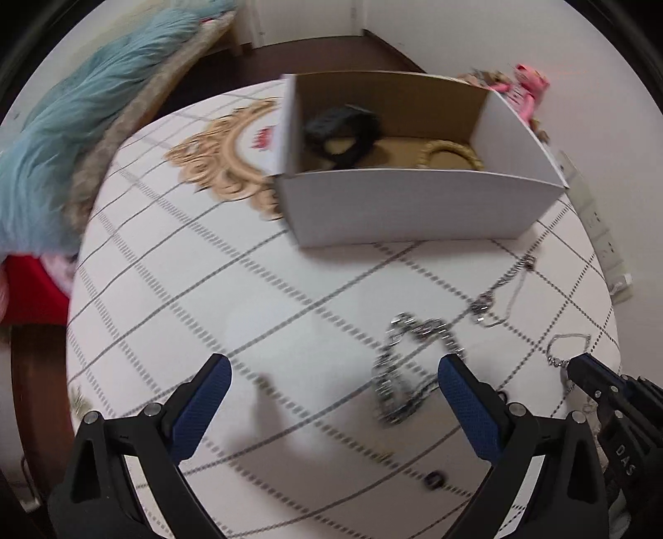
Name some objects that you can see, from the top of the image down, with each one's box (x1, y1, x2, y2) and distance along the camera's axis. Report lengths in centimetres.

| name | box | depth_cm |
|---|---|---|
| white cardboard box | [272, 72, 564, 247] | 12.1 |
| black smartwatch | [304, 104, 382, 170] | 16.0 |
| gold bracelet | [417, 140, 484, 171] | 19.1 |
| silver chain bracelet | [470, 254, 536, 328] | 14.9 |
| silver chain bracelet | [372, 313, 465, 425] | 13.2 |
| black ring | [423, 470, 447, 490] | 11.0 |

